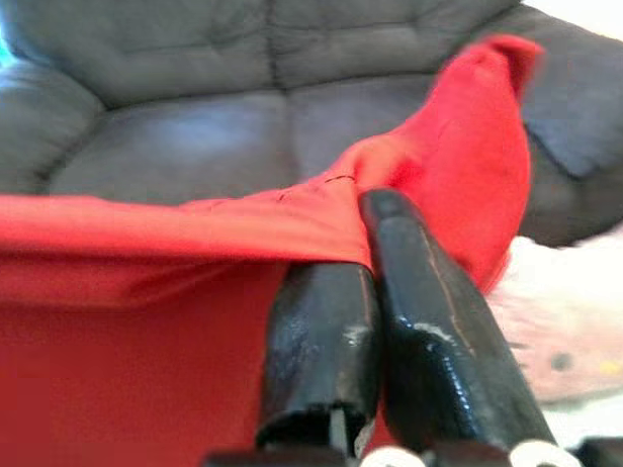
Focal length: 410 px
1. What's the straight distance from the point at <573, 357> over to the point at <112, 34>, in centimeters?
122.2 cm
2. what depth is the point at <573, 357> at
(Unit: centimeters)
77.1 cm
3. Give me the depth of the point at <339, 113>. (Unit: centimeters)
88.1 cm
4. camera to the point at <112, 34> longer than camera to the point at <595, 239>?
Yes
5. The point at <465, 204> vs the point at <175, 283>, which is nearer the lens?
The point at <175, 283>
